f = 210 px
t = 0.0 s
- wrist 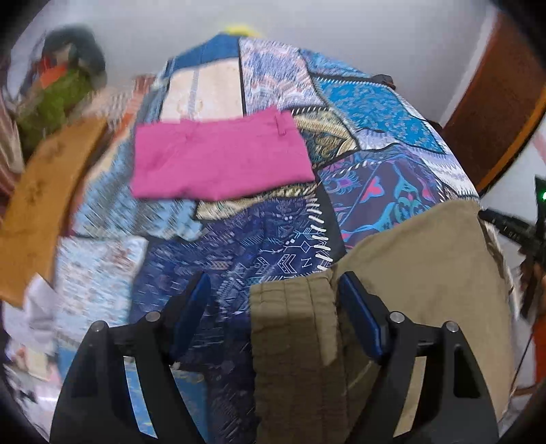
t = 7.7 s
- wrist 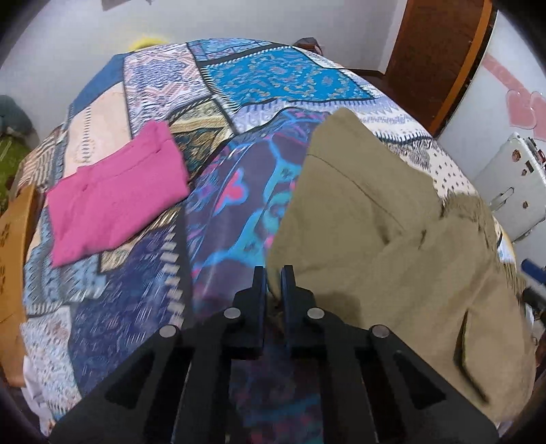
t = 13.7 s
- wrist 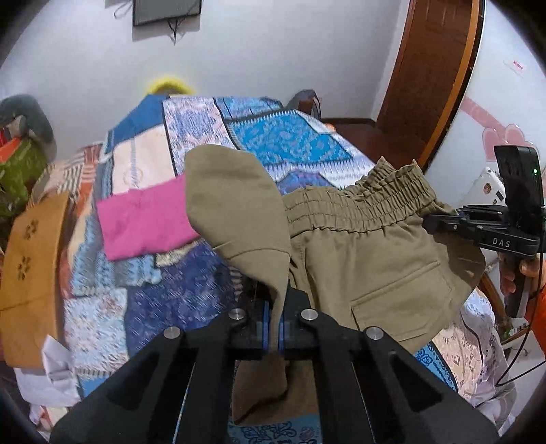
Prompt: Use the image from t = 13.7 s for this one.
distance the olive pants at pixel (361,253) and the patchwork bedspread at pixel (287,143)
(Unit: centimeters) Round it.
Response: 40

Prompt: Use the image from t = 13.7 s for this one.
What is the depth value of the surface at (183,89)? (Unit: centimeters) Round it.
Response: 109

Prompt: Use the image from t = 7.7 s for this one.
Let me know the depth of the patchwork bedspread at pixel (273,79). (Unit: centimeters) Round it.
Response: 30

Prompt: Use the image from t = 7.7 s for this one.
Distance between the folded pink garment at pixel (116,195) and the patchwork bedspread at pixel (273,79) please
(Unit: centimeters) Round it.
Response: 31

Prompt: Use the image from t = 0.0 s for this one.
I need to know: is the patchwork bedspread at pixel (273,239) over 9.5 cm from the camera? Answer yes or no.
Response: Yes.

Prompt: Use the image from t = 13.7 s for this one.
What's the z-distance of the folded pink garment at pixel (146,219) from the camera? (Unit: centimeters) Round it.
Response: 36

